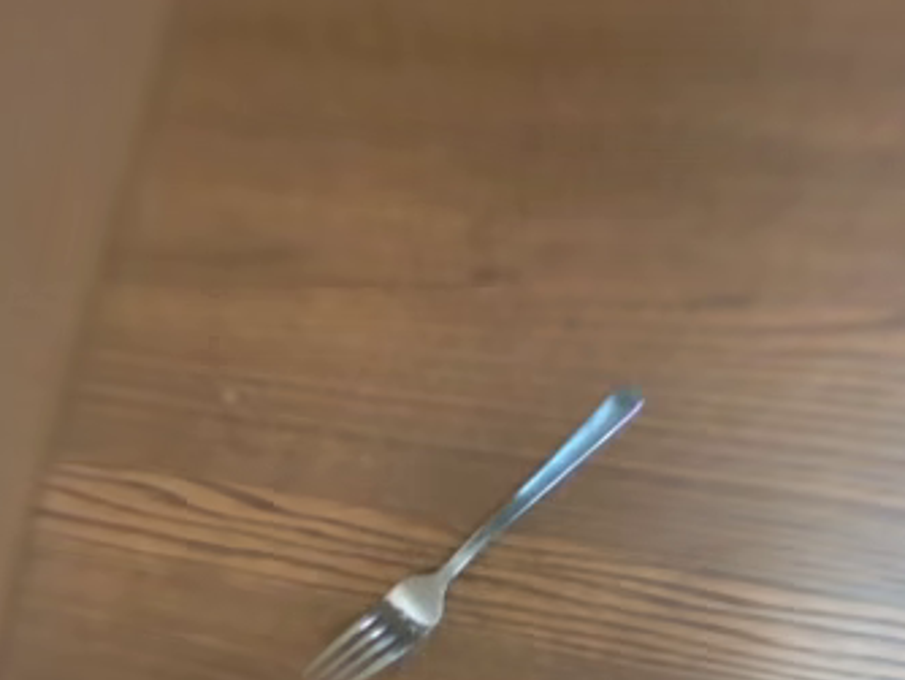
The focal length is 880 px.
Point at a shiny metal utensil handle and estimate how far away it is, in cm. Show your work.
Position in the image: (621, 405)
Endpoints: (445, 581), (635, 391)
Apparent span = √((635 - 445)² + (581 - 391)²) = 269 px
Actual span ≈ 11.7 cm
Distance from the camera = focal length × actual span / apparent span = 880 × 11.7 / 269 = 38.3 cm
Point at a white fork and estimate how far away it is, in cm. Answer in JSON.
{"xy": [380, 640], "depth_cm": 38.5}
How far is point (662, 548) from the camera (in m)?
0.370
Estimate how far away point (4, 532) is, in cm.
43.2
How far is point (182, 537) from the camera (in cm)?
41.3
